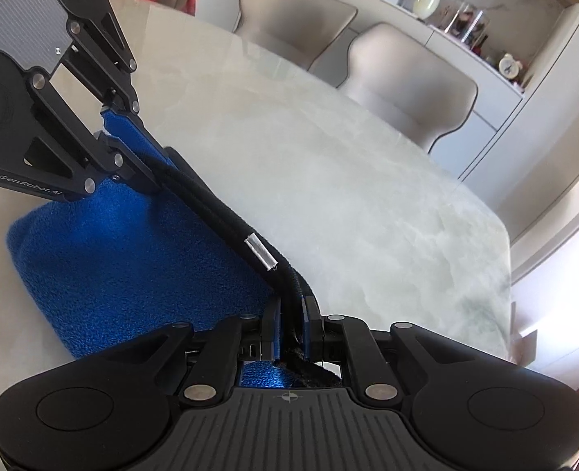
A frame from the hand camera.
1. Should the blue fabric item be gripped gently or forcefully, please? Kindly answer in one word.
Gently
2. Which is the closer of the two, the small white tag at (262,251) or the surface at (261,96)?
The small white tag at (262,251)
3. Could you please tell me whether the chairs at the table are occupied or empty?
The chairs that can be seen are empty.
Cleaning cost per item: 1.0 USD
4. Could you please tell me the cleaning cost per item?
The cleaning cost per item is 1.0 USD.
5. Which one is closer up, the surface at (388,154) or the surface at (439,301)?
The surface at (439,301)
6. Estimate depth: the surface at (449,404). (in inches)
1.9in
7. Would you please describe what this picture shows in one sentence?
A black gripper is over a pale table holding a blue fabric item with black trim, while another black robotic arm or gripper reaches in from the upper left and light-coloured chairs stand in the background.
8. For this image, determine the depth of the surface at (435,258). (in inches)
11.9in
